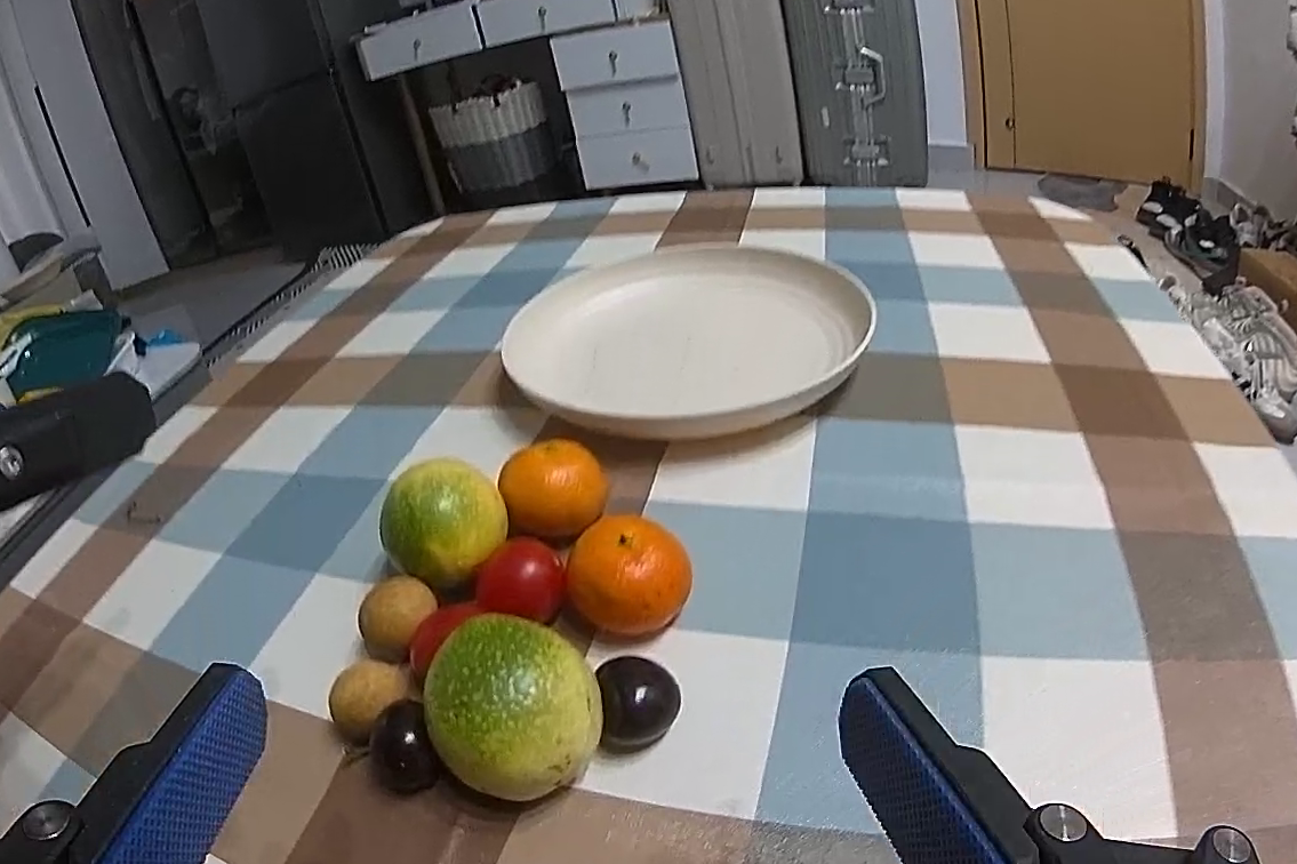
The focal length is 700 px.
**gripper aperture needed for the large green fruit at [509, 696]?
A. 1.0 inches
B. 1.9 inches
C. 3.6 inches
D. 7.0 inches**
B. 1.9 inches

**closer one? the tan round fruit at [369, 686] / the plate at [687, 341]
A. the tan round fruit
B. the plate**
A. the tan round fruit

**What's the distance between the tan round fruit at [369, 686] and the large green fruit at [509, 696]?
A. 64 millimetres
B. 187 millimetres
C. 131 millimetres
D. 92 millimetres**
A. 64 millimetres

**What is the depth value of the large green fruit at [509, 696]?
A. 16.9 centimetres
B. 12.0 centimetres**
A. 16.9 centimetres

